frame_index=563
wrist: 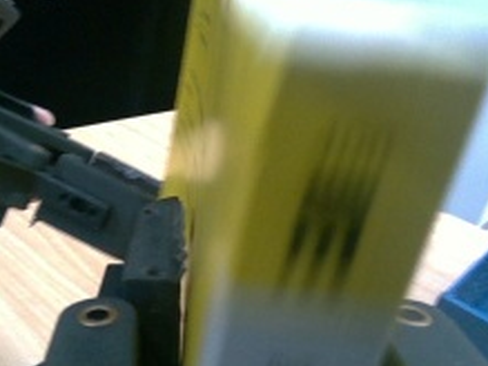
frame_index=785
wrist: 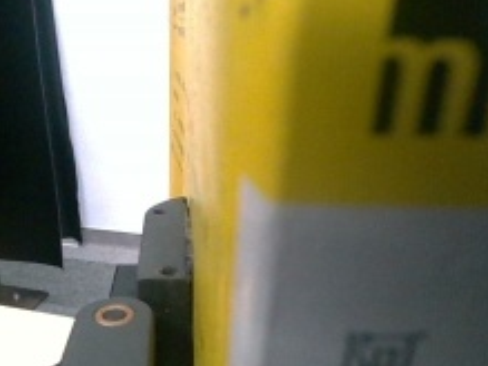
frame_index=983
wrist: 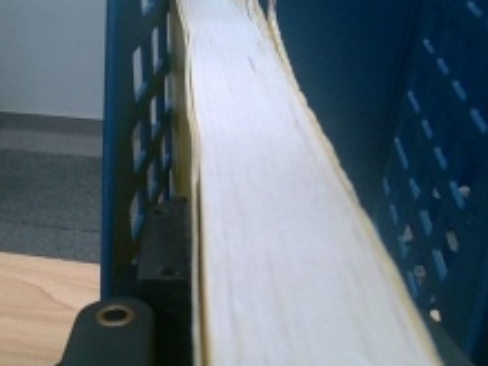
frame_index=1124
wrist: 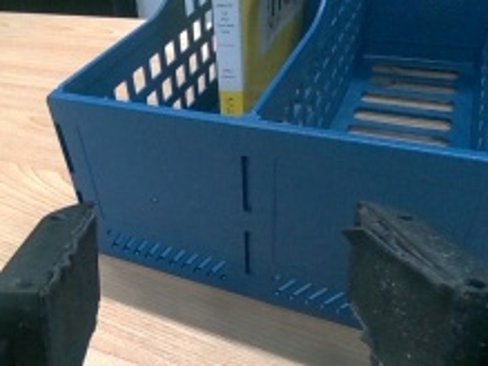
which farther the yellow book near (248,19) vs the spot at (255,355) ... yellow book near (248,19)
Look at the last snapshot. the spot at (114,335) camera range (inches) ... 7.8
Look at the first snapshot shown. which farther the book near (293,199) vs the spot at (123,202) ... spot at (123,202)
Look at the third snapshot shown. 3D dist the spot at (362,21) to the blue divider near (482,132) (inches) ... 3.3
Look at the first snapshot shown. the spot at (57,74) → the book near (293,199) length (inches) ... 57.4
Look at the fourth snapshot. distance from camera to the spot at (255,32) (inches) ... 10.7
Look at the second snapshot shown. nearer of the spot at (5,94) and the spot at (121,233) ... spot at (5,94)
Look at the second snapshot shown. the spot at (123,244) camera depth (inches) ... 81.3
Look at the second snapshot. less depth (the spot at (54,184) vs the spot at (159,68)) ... spot at (54,184)
